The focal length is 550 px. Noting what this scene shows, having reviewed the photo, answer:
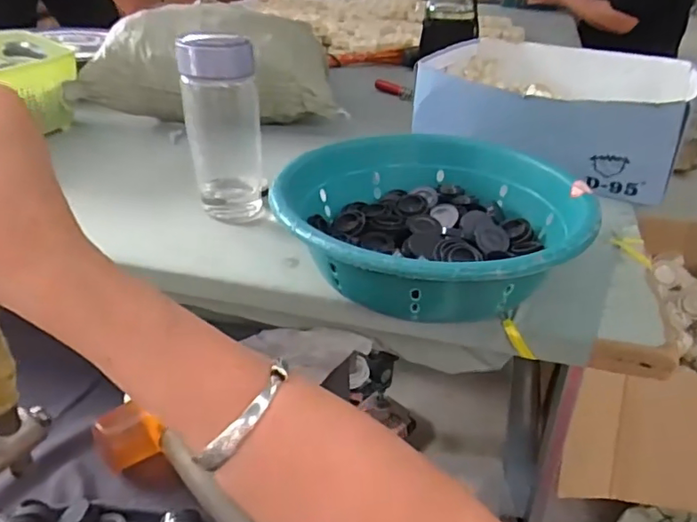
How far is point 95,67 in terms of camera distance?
77.7 centimetres

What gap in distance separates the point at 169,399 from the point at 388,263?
164 mm

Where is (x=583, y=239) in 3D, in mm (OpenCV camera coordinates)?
(173, -16, 391)

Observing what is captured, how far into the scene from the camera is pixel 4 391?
330mm

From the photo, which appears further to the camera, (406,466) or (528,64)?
(528,64)

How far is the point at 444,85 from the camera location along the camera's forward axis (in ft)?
2.22

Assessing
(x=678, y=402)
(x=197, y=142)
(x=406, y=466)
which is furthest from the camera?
(x=678, y=402)

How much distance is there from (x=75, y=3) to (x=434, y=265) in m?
2.07

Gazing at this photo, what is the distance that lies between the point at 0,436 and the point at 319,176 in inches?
11.97

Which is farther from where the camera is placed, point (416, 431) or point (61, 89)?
point (416, 431)

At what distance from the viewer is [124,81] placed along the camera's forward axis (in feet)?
2.56

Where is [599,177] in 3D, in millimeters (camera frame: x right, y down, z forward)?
(296, -98, 625)

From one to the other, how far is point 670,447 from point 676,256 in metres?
0.45

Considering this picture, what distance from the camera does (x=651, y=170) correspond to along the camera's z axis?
597 millimetres

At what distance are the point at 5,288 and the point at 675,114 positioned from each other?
61.0 centimetres

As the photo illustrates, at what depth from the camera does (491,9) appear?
1944mm

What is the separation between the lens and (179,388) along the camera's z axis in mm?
246

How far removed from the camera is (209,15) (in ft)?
2.65

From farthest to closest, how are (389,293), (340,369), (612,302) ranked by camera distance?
(340,369), (612,302), (389,293)

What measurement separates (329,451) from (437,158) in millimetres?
347

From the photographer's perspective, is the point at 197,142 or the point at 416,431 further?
the point at 416,431

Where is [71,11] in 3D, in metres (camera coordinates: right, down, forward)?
(-0.939, -0.853, 1.955)

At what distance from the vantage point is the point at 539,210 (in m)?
0.51
